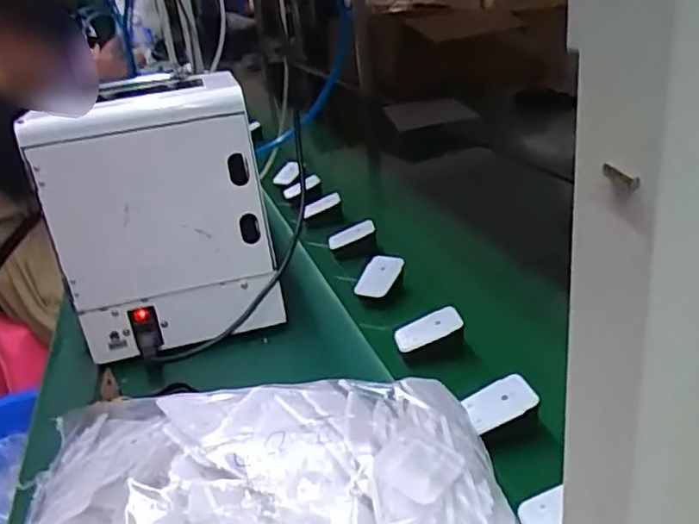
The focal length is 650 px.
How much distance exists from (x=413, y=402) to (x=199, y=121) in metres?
0.34

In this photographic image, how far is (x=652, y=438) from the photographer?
0.708ft

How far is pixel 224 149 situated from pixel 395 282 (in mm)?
252

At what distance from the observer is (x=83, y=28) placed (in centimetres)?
129.6

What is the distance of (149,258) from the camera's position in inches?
26.46

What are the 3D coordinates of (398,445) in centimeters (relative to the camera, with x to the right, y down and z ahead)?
(3.0, 11.2, 39.6)

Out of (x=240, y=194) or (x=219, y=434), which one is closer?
(x=219, y=434)

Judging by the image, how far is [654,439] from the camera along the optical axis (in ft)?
0.71

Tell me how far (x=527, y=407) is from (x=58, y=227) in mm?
480

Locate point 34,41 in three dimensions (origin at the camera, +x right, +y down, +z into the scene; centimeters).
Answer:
(-65.3, -45.7, 134.2)

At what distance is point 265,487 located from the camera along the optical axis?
0.37 m

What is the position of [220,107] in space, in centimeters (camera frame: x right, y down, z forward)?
(-12.3, -14.7, 61.4)

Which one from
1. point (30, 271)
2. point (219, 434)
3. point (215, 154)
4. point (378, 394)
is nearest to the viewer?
point (219, 434)

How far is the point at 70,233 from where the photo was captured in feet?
2.14

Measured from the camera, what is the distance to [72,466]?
46.8 cm

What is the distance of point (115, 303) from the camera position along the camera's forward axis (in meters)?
0.68

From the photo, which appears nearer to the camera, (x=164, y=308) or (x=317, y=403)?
(x=317, y=403)

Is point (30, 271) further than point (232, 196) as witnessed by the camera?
Yes

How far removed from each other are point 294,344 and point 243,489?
34.3 centimetres

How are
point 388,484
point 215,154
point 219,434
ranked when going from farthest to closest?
point 215,154 → point 219,434 → point 388,484

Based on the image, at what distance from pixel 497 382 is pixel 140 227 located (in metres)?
0.38

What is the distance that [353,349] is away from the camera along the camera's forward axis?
68.5 centimetres

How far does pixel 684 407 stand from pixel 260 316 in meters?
0.54
